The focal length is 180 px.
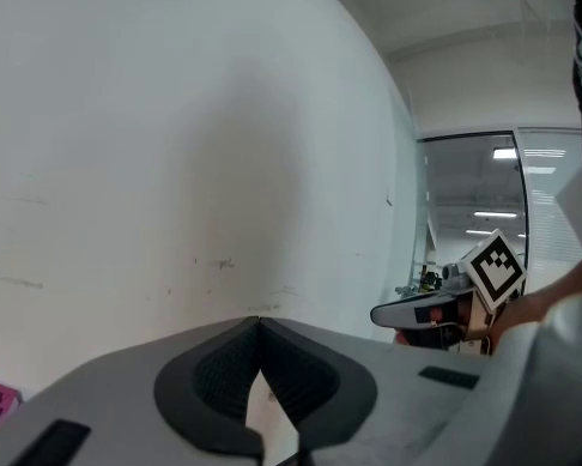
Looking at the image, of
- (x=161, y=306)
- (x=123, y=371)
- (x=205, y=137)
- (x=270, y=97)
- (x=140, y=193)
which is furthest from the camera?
(x=270, y=97)

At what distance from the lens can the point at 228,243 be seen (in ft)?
0.915

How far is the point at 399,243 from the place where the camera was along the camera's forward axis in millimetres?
1045

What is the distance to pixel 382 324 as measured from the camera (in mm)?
218

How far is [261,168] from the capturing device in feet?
1.033

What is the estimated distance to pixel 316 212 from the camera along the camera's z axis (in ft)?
1.436

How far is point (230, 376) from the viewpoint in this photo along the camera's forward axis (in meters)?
0.072

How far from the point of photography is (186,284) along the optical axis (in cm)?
23.3

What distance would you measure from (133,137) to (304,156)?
33.3 cm

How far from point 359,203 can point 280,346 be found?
0.598 metres

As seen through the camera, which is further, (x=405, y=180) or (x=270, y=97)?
(x=405, y=180)

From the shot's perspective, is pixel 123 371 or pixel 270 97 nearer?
pixel 123 371

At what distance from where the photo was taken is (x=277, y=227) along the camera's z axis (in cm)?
35.0

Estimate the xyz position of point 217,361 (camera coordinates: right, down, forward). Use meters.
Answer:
(-0.030, 0.056, 0.064)

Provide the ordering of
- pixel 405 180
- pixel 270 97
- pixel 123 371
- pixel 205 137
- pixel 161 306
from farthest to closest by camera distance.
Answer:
pixel 405 180 > pixel 270 97 > pixel 205 137 > pixel 161 306 > pixel 123 371

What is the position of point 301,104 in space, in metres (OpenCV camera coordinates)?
(0.033, -0.305, 0.382)

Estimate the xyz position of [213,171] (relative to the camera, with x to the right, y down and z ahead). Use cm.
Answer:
(-11.6, -9.5, 25.1)

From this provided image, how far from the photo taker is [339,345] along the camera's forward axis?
77mm

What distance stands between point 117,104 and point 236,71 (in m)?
0.219

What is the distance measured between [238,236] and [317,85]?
18.65 inches

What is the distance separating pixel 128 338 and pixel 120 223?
0.165m

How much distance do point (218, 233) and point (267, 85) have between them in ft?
1.043

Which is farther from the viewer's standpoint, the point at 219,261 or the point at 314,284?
the point at 314,284
